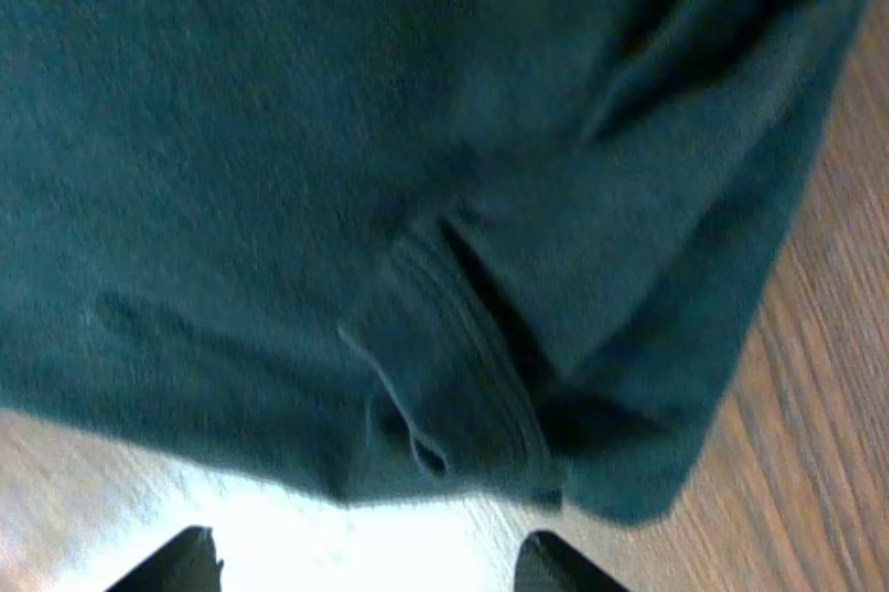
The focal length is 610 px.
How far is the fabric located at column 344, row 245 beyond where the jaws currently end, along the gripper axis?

~94mm

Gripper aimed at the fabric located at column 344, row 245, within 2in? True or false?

true

